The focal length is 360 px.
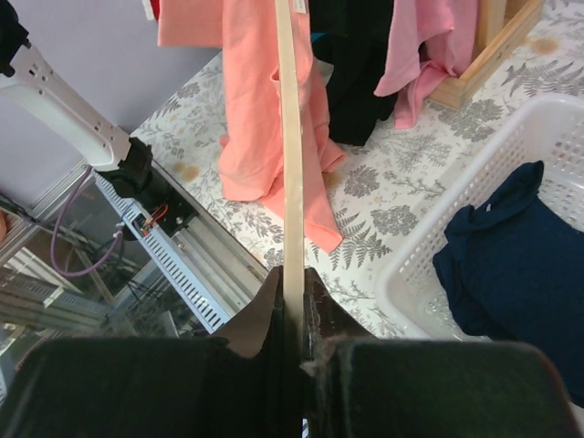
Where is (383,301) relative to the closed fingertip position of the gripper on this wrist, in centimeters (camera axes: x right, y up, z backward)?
(9.6, -6.6, -23.6)

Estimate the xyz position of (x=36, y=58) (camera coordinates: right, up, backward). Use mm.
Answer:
(-318, 202, -434)

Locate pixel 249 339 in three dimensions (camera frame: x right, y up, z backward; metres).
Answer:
(-0.010, -0.025, -0.076)

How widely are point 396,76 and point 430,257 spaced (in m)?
0.216

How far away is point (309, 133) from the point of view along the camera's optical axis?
458 mm

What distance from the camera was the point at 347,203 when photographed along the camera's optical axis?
57.9cm

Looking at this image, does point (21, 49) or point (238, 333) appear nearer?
point (238, 333)

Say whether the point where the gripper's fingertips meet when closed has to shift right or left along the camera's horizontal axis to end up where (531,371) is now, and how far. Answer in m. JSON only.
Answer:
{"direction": "right", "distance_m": 0.022}

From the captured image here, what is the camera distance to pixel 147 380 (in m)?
0.032

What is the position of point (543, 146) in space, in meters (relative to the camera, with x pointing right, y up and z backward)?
(0.331, 0.102, -0.470)

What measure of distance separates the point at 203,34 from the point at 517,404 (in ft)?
1.483

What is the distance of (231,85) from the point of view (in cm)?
45.8

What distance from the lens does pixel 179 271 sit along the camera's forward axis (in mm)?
622

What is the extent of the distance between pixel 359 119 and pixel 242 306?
36.5 cm

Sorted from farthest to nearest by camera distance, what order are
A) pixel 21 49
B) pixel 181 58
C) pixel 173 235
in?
pixel 181 58 → pixel 173 235 → pixel 21 49

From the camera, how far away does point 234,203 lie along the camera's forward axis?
653mm

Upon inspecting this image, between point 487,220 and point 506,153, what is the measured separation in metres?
0.100

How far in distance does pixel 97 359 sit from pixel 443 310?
47.9 cm

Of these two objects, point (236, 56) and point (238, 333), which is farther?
point (236, 56)

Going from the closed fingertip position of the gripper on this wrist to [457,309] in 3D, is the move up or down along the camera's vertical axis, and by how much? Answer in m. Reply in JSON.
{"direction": "down", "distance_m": 0.086}

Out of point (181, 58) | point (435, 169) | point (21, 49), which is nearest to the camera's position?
point (21, 49)

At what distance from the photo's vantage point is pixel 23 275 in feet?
2.917

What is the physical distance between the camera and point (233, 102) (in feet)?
1.559

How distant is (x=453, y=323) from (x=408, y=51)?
12.72 inches

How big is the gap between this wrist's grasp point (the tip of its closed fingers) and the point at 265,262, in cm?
43.3

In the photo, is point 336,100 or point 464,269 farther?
point 336,100

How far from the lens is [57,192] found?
2.772 feet
